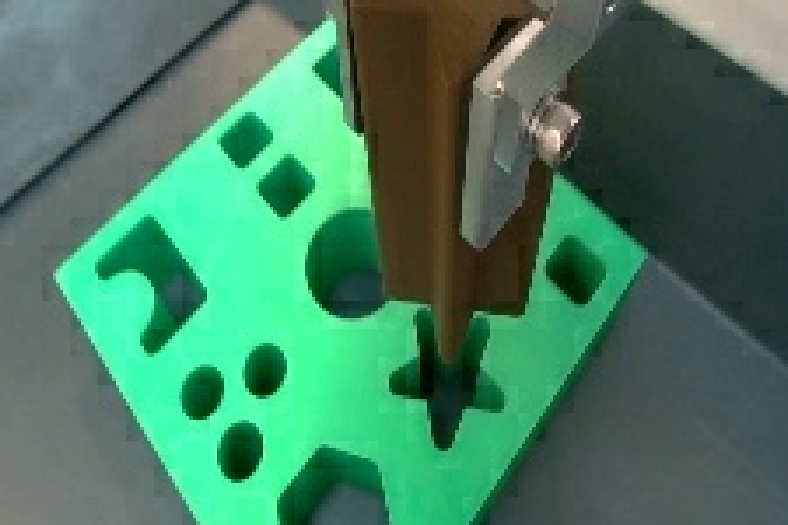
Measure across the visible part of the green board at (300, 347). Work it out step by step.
Actual span ~ 23.9 cm
Opposite edges: (116, 215), (497, 489)
Span in pixels = sqrt((497 - 116)**2 + (489 - 215)**2) = 469 px
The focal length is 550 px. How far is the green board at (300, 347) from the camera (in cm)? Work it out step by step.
Depth = focal length * actual span / span in pixels = 550 * 23.9 / 469 = 28.0 cm
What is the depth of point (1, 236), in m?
0.371
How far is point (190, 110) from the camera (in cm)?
41.0
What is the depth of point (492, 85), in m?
0.109
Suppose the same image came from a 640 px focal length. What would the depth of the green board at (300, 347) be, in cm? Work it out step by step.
Depth = focal length * actual span / span in pixels = 640 * 23.9 / 469 = 32.6 cm
